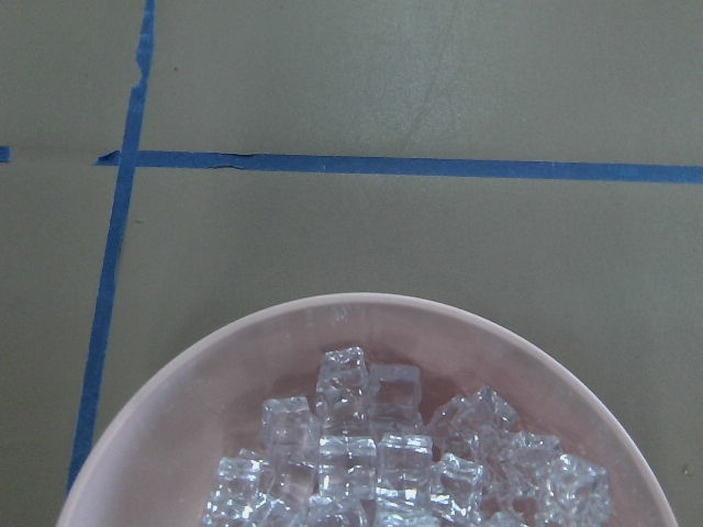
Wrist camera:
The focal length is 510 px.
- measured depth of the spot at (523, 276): 274 mm
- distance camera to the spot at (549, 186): 283 mm
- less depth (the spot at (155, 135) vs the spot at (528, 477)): The spot at (528, 477)
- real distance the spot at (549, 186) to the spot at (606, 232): 39 mm
